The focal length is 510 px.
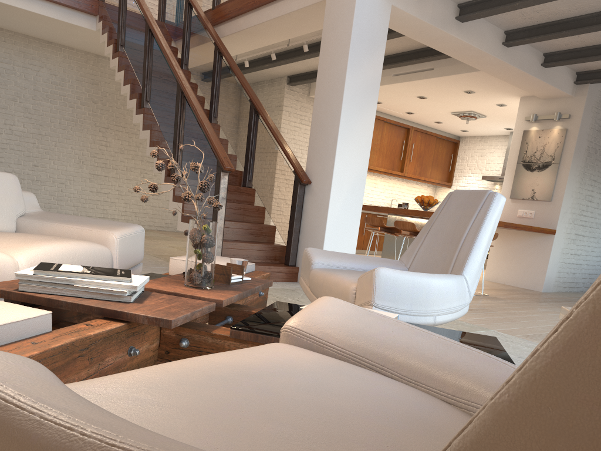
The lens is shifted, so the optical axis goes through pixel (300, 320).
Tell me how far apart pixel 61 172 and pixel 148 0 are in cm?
337

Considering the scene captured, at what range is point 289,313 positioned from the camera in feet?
6.75

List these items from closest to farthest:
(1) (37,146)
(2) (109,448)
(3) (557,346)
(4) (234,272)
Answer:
(3) (557,346)
(2) (109,448)
(4) (234,272)
(1) (37,146)

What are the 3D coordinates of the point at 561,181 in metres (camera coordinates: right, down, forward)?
(3.74, -1.99, 7.32)

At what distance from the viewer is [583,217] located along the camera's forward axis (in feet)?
25.6

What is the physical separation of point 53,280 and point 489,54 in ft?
19.5

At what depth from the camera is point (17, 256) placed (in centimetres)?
240

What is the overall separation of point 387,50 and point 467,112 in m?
2.67

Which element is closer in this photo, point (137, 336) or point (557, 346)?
point (557, 346)

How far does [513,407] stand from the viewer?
1.27 feet

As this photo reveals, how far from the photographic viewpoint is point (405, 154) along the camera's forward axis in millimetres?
10826

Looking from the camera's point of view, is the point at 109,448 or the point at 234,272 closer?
the point at 109,448

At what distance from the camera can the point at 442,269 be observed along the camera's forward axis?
3013mm

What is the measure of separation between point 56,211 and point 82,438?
9489 mm

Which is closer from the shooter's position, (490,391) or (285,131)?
(490,391)

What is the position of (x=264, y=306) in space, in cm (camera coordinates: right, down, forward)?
(-22, -9, 313)

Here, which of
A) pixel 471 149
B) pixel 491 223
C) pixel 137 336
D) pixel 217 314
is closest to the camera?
pixel 137 336

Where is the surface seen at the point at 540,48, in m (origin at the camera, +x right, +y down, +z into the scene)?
(2.97, -3.36, 6.31)

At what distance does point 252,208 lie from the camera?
18.8ft

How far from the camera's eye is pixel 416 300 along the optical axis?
99.8 inches

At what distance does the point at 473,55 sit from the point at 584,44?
134 cm

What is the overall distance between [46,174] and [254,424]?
30.5 ft

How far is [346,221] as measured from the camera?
5172 mm
